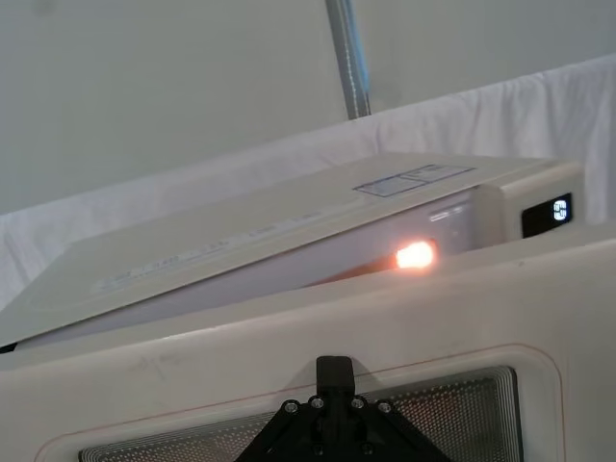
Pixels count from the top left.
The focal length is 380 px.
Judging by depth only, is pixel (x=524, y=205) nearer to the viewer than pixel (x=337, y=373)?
no
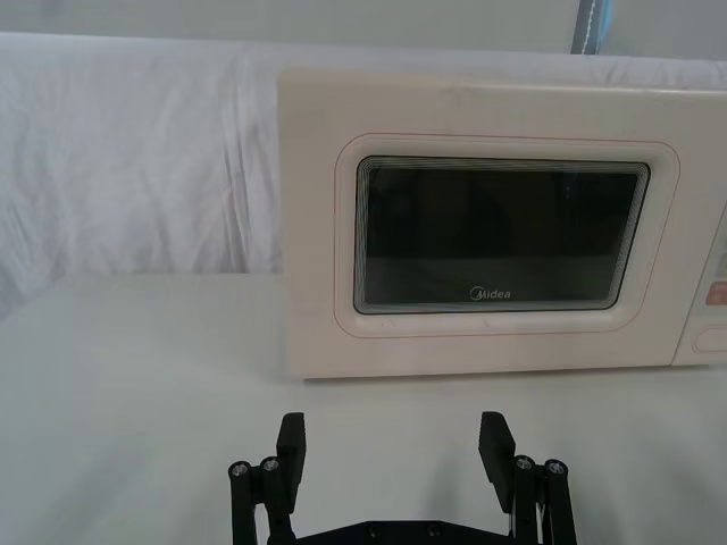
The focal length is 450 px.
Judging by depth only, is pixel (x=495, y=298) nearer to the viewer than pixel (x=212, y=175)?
yes
